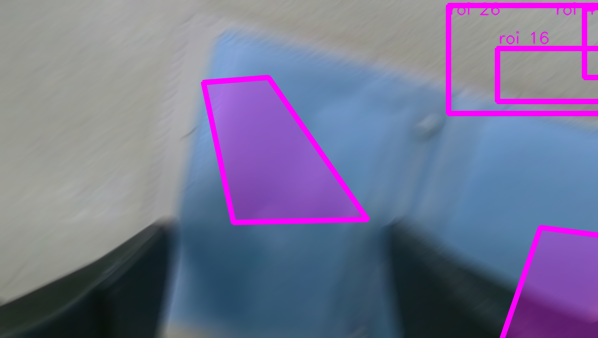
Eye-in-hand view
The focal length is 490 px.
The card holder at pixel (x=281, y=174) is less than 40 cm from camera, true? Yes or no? yes
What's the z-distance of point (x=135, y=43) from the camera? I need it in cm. I'd estimate 15.3 cm.
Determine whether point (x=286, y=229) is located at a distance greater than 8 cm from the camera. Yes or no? yes
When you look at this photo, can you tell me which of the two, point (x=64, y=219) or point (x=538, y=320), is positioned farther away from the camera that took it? Point (x=64, y=219) lies farther out.
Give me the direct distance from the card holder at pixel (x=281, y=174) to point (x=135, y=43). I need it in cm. About 6.1 cm apart.
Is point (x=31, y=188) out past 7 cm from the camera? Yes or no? yes
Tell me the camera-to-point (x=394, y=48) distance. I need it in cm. 14.9 cm.
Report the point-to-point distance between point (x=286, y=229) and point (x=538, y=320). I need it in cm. Looks like 9.4 cm.
